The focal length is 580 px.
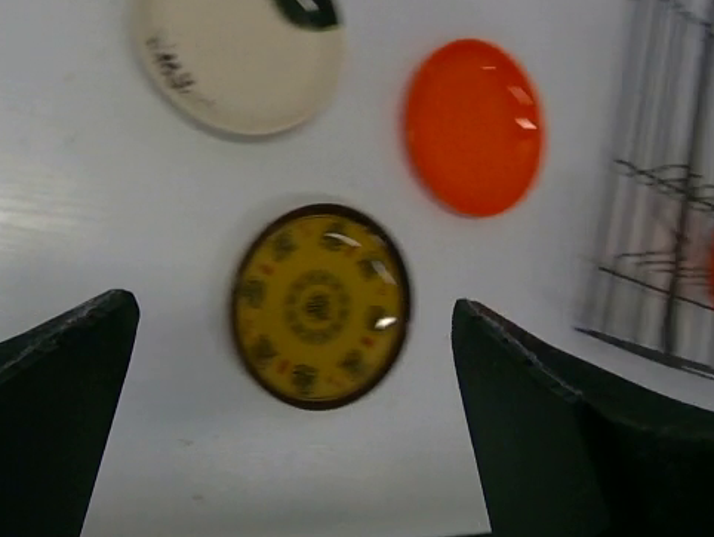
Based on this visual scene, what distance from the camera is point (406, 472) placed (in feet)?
1.642

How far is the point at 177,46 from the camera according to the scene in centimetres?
38.3

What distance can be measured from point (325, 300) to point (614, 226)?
368mm

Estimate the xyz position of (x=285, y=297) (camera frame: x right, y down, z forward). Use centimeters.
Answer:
(-5.4, 2.1, 42.9)

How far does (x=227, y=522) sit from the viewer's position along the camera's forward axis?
41.5cm

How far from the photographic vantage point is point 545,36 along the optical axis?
1.928ft

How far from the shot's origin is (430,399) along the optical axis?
51.3cm

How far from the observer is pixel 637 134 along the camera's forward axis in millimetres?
666

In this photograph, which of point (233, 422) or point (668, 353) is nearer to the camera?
point (233, 422)

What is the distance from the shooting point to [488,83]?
53.5cm

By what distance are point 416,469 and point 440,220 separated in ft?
0.703

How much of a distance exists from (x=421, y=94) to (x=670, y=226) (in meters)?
0.383

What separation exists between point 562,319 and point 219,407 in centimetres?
36.1

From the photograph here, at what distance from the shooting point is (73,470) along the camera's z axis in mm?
113

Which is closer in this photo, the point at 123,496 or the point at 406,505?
the point at 123,496

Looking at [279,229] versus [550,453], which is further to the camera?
[279,229]

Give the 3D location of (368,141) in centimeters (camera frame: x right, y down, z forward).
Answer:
(0.8, -10.4, 47.5)

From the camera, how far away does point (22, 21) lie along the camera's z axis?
337 millimetres

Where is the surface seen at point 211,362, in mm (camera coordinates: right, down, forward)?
(-103, 66, 406)

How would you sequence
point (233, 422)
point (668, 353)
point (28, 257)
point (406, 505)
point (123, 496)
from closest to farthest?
point (28, 257), point (123, 496), point (233, 422), point (406, 505), point (668, 353)

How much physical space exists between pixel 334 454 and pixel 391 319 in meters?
0.115

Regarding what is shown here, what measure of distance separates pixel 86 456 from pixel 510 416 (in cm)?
8.6

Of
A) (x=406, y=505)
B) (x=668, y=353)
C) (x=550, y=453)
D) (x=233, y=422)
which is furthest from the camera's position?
(x=668, y=353)
